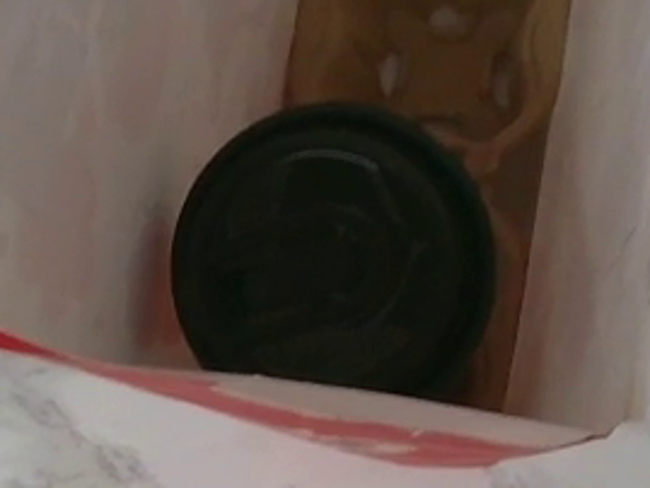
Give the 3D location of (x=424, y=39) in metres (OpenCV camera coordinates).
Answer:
(0.043, -0.088, 0.421)

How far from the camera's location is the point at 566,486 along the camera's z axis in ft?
1.221

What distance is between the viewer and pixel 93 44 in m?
0.212

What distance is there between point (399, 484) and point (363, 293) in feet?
0.532

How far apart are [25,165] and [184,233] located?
0.238 feet

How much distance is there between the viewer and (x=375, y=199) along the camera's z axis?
246 millimetres

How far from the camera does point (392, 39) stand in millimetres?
422

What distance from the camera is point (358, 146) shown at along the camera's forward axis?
9.82 inches

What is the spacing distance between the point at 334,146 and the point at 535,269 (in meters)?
0.111

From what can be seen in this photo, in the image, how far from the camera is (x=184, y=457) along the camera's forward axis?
396 millimetres

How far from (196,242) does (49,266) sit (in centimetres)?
5.7

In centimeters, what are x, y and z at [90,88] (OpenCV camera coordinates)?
(-5.2, -3.4, 21.3)

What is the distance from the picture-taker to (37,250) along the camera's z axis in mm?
195

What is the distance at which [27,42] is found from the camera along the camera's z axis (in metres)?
0.183

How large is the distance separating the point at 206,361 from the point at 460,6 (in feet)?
0.748

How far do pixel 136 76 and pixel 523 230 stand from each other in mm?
178

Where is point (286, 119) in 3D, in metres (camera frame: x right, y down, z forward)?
(-0.010, -0.033, 0.257)

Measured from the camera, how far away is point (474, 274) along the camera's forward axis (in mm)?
247
